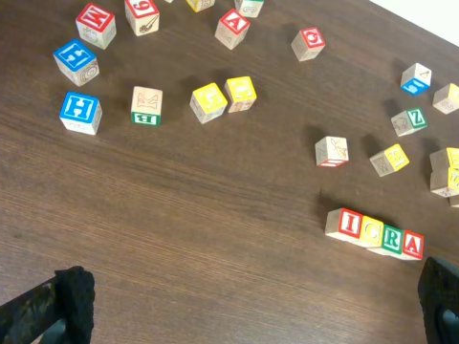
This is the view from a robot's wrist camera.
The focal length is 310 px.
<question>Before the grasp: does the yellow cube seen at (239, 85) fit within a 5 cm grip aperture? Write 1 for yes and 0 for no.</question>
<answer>1</answer>
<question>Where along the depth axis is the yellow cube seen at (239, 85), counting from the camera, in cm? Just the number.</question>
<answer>37.0</answer>
